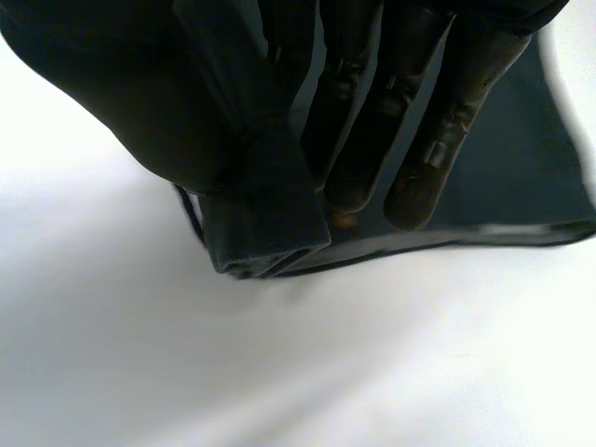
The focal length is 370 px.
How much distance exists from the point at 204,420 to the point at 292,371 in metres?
0.06

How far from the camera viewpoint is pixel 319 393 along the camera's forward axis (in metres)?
0.23

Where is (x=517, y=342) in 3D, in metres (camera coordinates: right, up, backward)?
(0.160, -0.088, -0.262)

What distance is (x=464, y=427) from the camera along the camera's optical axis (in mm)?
244

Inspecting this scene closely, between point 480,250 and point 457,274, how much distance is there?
2.9 cm

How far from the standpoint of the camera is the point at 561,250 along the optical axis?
30.3cm

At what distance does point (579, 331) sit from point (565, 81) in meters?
0.27

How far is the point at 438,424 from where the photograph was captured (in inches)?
9.49

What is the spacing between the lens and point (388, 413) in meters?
0.24

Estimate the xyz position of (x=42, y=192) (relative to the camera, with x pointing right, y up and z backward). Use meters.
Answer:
(-0.153, 0.017, -0.220)

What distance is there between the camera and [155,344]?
0.22 metres

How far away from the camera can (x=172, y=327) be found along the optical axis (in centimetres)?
22.1

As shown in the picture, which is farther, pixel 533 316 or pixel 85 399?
pixel 533 316

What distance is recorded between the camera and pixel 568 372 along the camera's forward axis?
269 millimetres

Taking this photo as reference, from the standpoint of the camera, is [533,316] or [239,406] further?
[533,316]

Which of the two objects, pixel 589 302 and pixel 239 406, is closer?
pixel 239 406

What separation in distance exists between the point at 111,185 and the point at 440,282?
231mm
